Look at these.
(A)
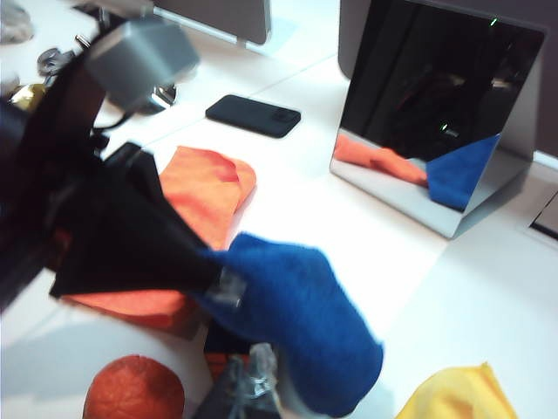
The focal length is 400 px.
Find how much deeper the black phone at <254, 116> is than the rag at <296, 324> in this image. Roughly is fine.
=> About 45 centimetres
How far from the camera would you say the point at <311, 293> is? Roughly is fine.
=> About 24 centimetres
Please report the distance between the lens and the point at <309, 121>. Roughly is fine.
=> About 68 centimetres
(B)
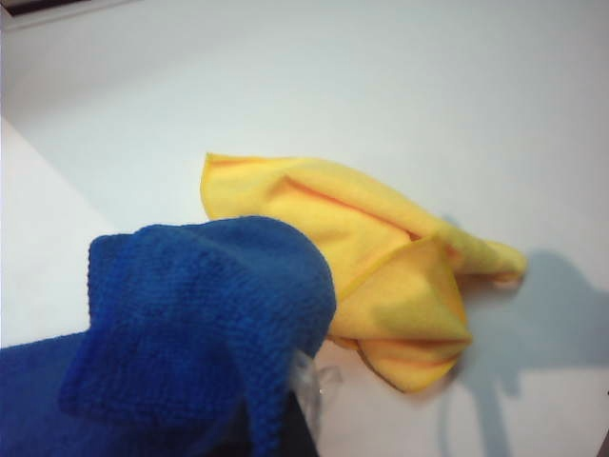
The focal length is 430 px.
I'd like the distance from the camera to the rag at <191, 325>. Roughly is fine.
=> About 11 centimetres
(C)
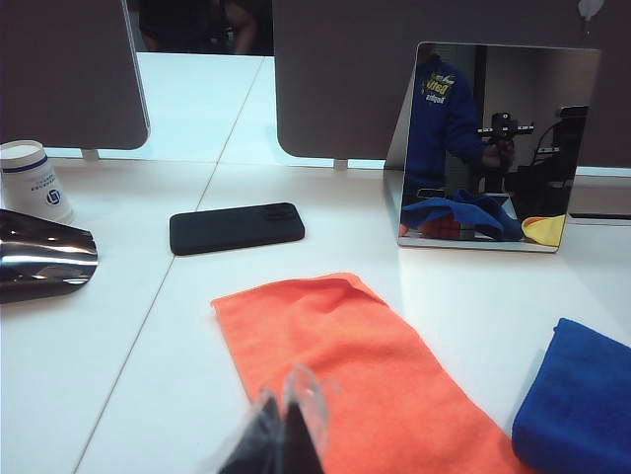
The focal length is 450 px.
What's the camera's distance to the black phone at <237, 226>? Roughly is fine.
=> About 56 centimetres
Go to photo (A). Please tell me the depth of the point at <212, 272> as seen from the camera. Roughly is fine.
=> About 21 centimetres
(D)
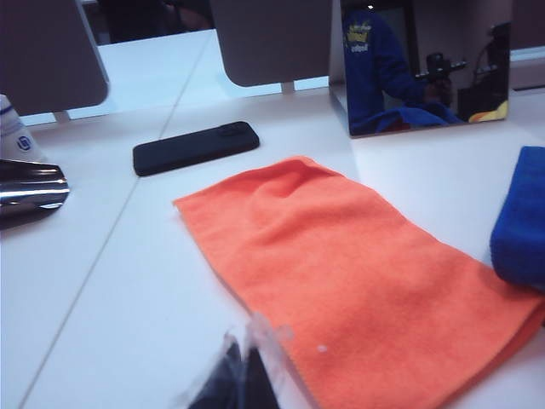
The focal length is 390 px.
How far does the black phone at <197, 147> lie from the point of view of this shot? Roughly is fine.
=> About 50 centimetres
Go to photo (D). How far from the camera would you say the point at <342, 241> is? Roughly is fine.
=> About 31 centimetres
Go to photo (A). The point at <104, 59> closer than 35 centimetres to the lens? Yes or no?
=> Yes
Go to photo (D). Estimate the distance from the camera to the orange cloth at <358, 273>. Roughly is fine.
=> About 27 centimetres
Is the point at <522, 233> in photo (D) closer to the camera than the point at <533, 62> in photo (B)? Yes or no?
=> Yes
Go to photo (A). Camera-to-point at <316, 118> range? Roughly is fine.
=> About 69 centimetres
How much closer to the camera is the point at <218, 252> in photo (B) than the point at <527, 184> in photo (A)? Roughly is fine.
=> 41 centimetres
